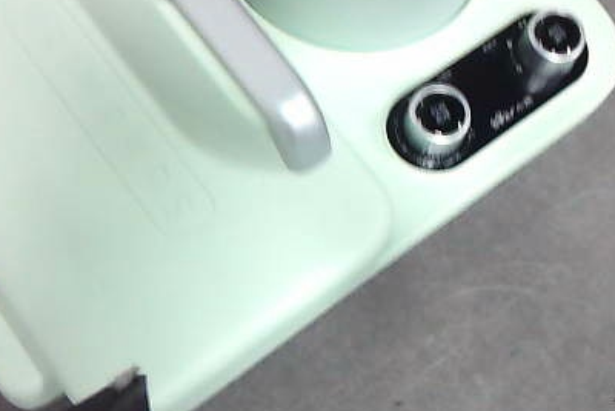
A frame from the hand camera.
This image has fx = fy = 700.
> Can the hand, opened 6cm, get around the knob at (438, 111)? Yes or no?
yes
